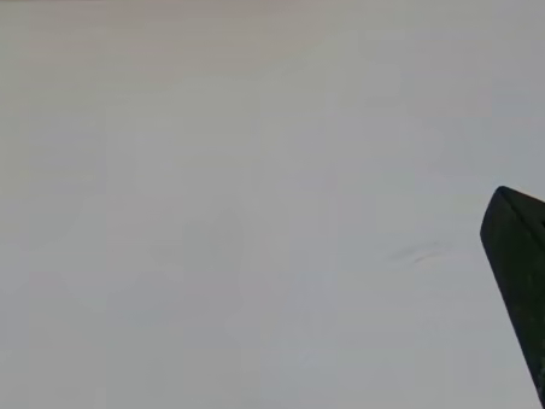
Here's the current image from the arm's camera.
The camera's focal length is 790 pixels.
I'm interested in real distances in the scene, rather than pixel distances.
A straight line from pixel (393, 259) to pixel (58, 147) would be 14 cm long.
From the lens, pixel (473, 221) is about 30 cm away.
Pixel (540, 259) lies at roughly 12 cm from the camera.
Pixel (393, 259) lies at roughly 28 cm from the camera.
